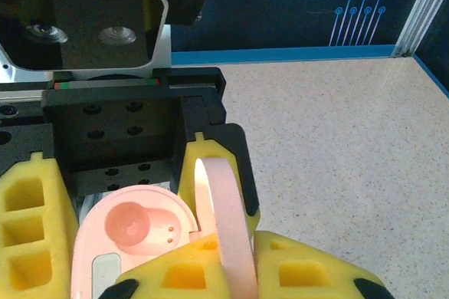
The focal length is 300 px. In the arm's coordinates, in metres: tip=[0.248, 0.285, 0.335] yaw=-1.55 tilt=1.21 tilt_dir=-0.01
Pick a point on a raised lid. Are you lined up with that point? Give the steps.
Raised lid: at (224, 231)
Going straight down, the gripper lands at: (244, 246)
Error right in the picture: about -0.006 m
Error up in the picture: about -0.005 m (measured in the arm's xy plane; from this camera angle, the point appears above the landing spot)
Picture right, in the arm's axes = (cos(yaw), sin(yaw)) = (cos(-1.55), sin(-1.55)) = (0.021, -1.000)
Picture up, in the arm's axes = (-sin(yaw), cos(yaw)) = (1.000, 0.021)
Move = error right * picture right + error up * picture up = -0.006 * (0.021, -1.000) + (-0.005) * (1.000, 0.021) = (-0.005, 0.006) m
Target = tip + move = (0.248, 0.285) + (-0.005, 0.006) = (0.243, 0.291) m
Length of the move = sqrt((-0.005)^2 + 0.006^2) = 0.008 m
Lined up (within 0.02 m)? 0.008 < 0.02, so yes
